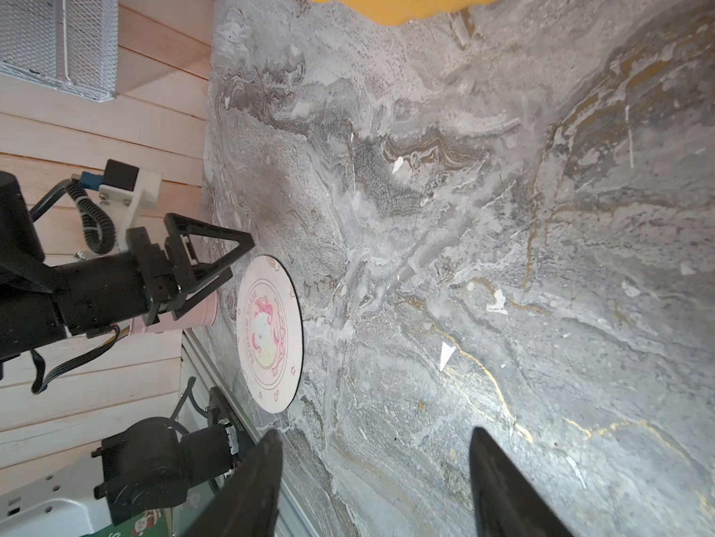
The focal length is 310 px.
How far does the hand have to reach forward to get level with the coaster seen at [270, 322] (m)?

The coaster seen at [270, 322]: 0.257 meters.

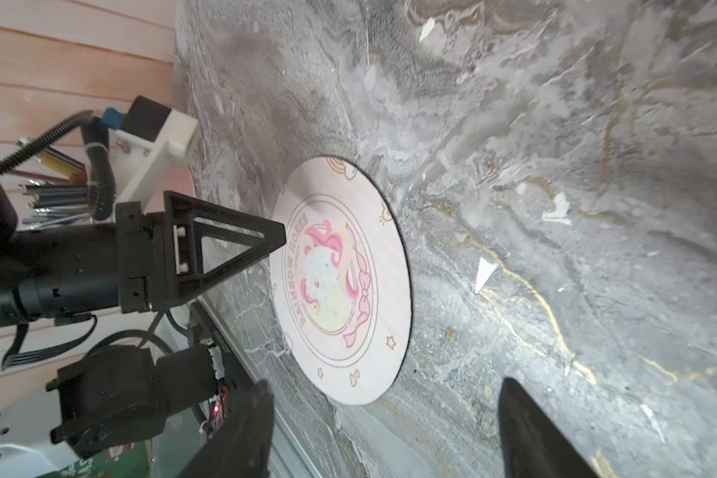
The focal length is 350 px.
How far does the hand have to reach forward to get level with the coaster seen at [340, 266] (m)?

The coaster seen at [340, 266]: 0.160 meters.

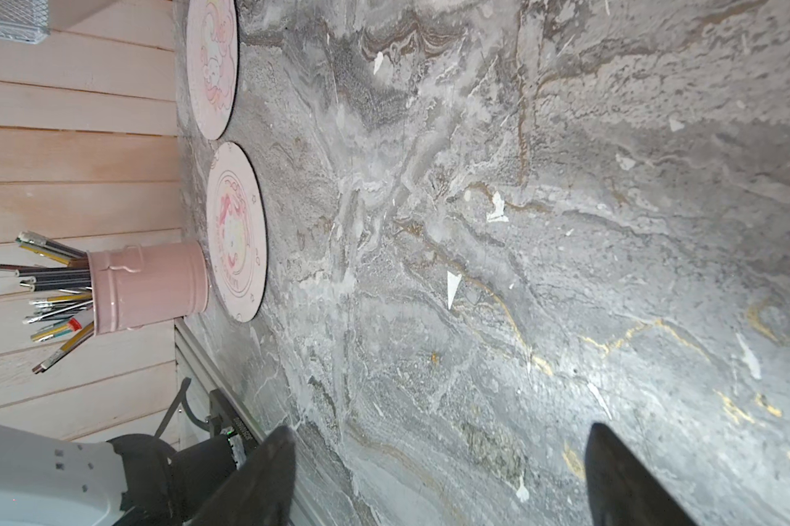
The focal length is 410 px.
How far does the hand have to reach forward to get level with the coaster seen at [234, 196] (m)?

The coaster seen at [234, 196]: 0.343 meters.

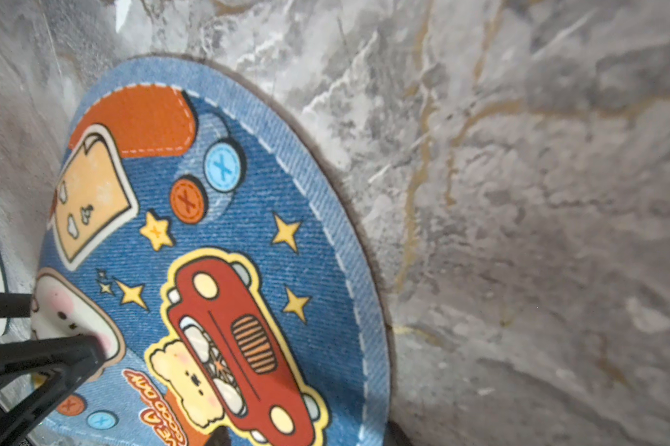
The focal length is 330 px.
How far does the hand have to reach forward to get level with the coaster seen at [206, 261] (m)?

The coaster seen at [206, 261]: 0.033 meters.

